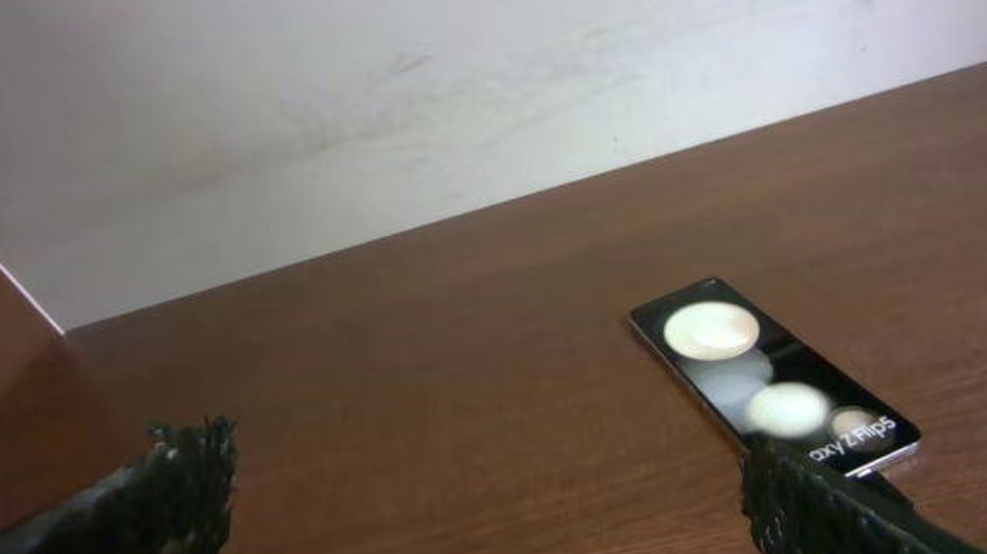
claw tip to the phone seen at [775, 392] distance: 252 millimeters.
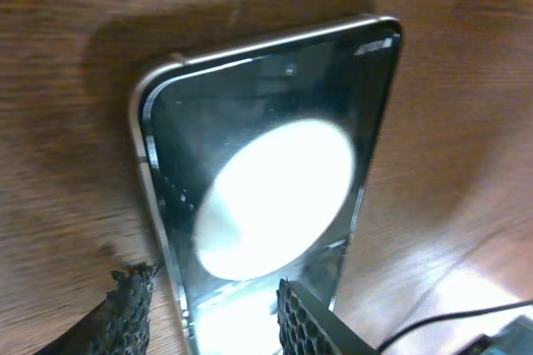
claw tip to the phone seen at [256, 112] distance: 54 millimeters.
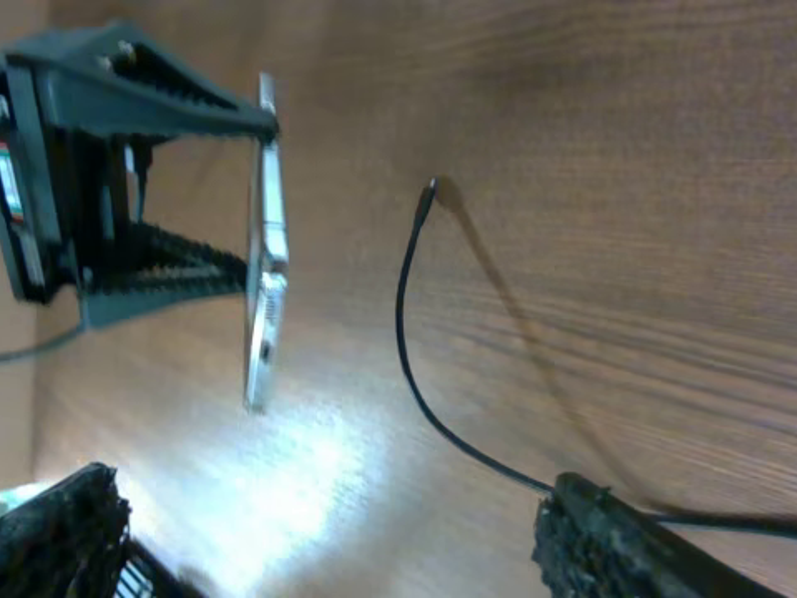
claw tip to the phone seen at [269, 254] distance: 77 millimeters.
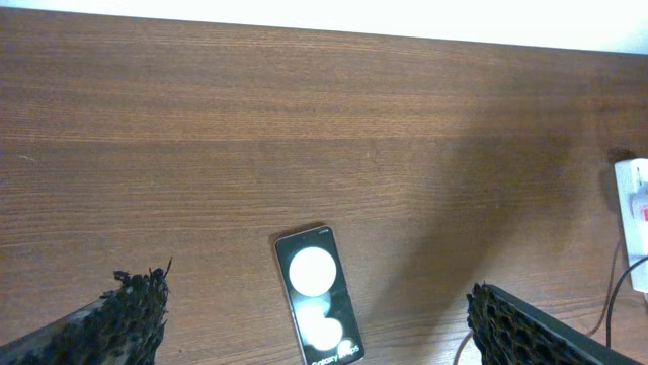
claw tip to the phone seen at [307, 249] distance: 300 millimeters.
